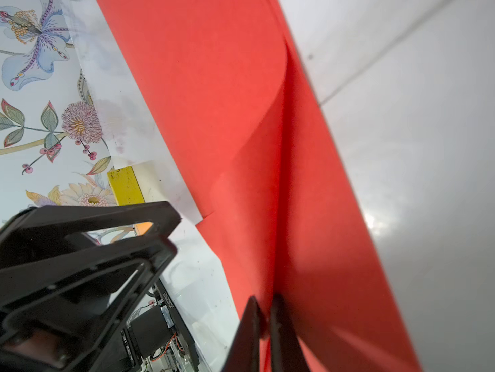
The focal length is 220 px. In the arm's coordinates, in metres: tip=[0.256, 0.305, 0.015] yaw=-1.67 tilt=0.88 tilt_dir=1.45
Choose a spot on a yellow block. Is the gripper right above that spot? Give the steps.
Yellow block: pixel (125, 186)
Going straight down, the gripper lands at: (271, 299)
Offset right in the image ≈ -0.274 m
Offset up in the image ≈ -0.052 m, after correcting for the viewing angle (in raw pixels, the point is above the landing spot)
Image right, in the arm's axes = (cos(yaw), sin(yaw)) = (cos(-1.67), sin(-1.67)) = (-0.099, -0.995)
Image up, in the arm's axes = (-sin(yaw), cos(yaw)) = (0.995, -0.099)
Move = offset right × image right + offset up × image up = -0.274 × (-0.099, -0.995) + (-0.052) × (0.995, -0.099) = (-0.025, 0.278) m
Goal = tip + move = (0.256, 0.305) + (-0.025, 0.278) = (0.231, 0.583) m
Length of the move = √((-0.025)² + 0.278²) = 0.279 m
Lined up (within 0.02 m)? 0.279 ≥ 0.02, so no
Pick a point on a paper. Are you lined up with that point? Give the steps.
Paper: pixel (229, 92)
Going straight down, the gripper lands at: (271, 299)
Offset right in the image ≈ -0.015 m
Offset up in the image ≈ 0.079 m
Image right, in the arm's axes = (cos(yaw), sin(yaw)) = (cos(-1.67), sin(-1.67)) = (-0.099, -0.995)
Image up, in the arm's axes = (-sin(yaw), cos(yaw)) = (0.995, -0.099)
Move = offset right × image right + offset up × image up = -0.015 × (-0.099, -0.995) + 0.079 × (0.995, -0.099) = (0.080, 0.007) m
Goal = tip + move = (0.256, 0.305) + (0.080, 0.007) = (0.336, 0.312) m
Length of the move = √(0.080² + 0.007²) = 0.080 m
Lined up (within 0.02 m)? 0.080 ≥ 0.02, so no
